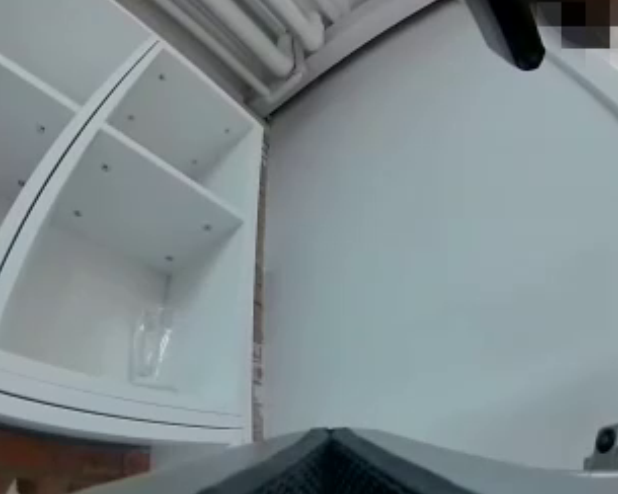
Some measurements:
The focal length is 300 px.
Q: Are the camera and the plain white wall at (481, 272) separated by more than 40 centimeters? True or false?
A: True.
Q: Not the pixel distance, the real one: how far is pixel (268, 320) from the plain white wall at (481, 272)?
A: Around 57.5 centimeters.
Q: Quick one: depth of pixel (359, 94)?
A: Around 114.9 centimeters.
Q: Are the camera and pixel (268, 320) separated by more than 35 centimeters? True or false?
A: True.
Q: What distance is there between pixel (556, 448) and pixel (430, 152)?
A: Around 73.7 centimeters.
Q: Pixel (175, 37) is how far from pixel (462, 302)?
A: Around 135.3 centimeters.
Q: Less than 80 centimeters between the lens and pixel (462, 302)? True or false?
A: True.
